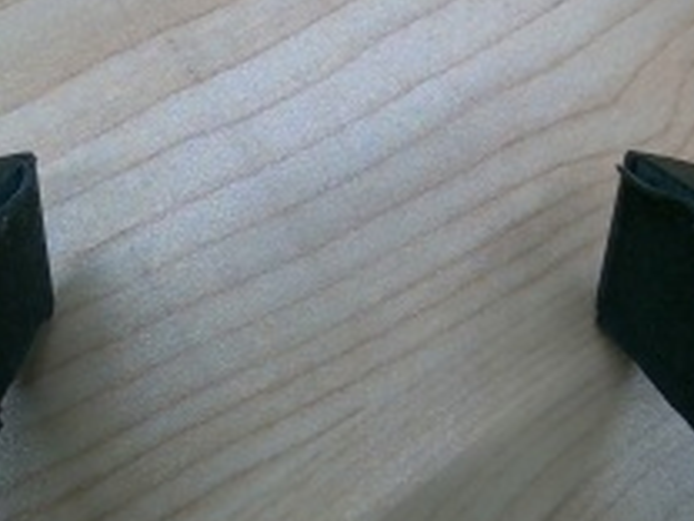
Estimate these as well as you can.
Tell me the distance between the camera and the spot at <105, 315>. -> 99 millimetres
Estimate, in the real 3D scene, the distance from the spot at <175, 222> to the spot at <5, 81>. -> 38 millimetres
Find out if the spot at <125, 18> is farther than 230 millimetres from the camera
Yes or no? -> no
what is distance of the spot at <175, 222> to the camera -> 105 millimetres
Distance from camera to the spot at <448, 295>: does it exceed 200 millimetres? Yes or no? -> no
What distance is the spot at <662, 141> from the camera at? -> 118 millimetres
